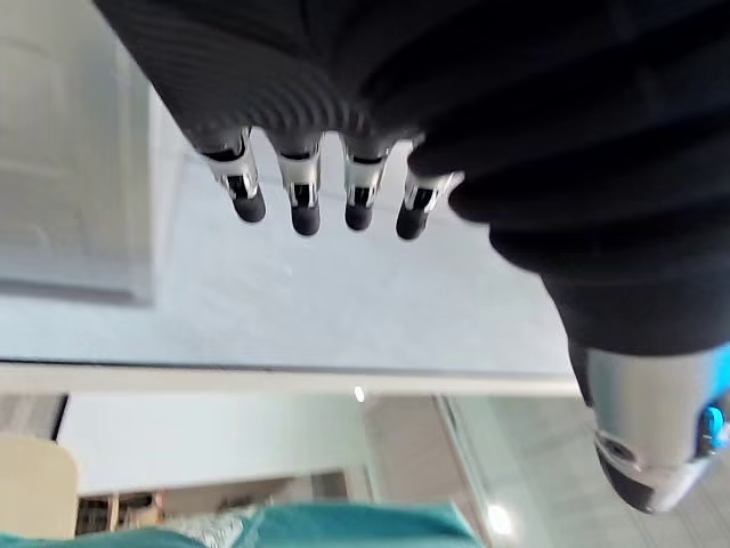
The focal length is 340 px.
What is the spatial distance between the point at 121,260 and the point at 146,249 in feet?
0.137

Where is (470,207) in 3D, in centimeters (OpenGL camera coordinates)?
(2.0, 1.6, -7.1)

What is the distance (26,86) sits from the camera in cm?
29.5

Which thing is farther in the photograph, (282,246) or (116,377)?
(282,246)

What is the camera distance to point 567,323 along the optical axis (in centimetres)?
13.3

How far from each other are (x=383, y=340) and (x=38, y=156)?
1.915 ft

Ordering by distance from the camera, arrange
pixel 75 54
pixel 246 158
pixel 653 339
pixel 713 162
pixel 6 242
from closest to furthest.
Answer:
pixel 713 162
pixel 653 339
pixel 246 158
pixel 75 54
pixel 6 242

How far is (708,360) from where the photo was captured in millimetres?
119

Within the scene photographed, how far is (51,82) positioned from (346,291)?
54.8 cm

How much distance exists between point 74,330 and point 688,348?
2.138 ft

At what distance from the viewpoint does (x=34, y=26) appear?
0.266m

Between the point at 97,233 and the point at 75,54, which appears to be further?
the point at 97,233

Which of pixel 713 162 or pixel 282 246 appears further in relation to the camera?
pixel 282 246

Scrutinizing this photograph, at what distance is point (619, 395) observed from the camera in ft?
0.482

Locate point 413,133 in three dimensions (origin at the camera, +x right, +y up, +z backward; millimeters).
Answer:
(7, 28, -62)

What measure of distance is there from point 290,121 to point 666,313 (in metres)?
0.119

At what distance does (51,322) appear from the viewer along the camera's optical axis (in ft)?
1.590

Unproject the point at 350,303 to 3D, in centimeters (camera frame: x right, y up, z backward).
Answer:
(-5.4, -3.7, -75.0)

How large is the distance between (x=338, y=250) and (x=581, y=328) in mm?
730

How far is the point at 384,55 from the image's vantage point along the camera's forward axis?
0.167 feet

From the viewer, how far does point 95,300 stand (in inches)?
20.34

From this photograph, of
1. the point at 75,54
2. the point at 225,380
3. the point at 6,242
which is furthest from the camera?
the point at 225,380

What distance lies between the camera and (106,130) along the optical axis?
337mm
